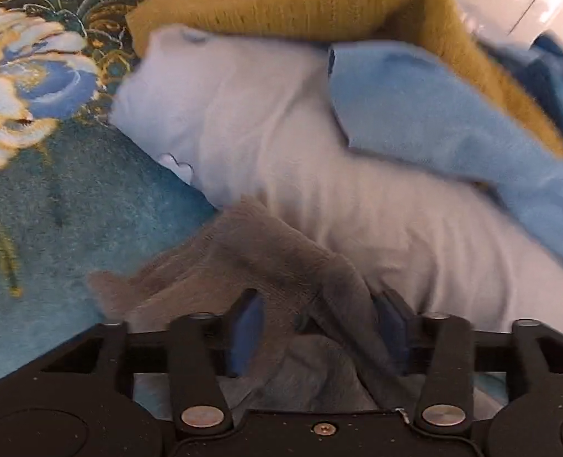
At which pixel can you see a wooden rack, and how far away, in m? I can't see the wooden rack here.
Work out how far the point at (522, 197) is from the light blue garment at (458, 126). Answer in m. Roughly 0.073 metres.
